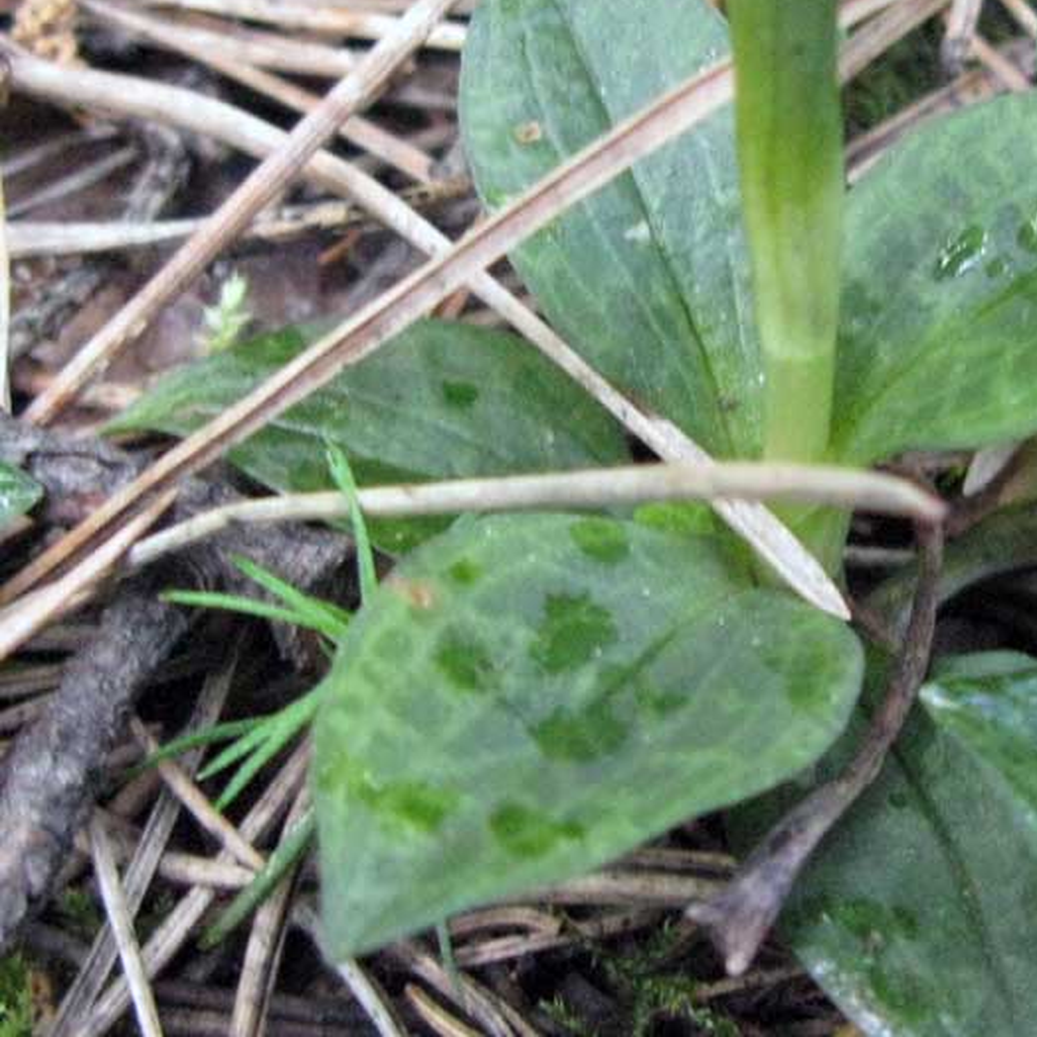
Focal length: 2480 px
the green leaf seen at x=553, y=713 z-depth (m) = 0.141
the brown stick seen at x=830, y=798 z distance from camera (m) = 0.150
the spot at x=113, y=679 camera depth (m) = 0.165
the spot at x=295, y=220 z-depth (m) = 0.198
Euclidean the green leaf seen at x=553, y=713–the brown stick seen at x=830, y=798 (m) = 0.019
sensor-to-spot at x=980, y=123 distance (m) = 0.160
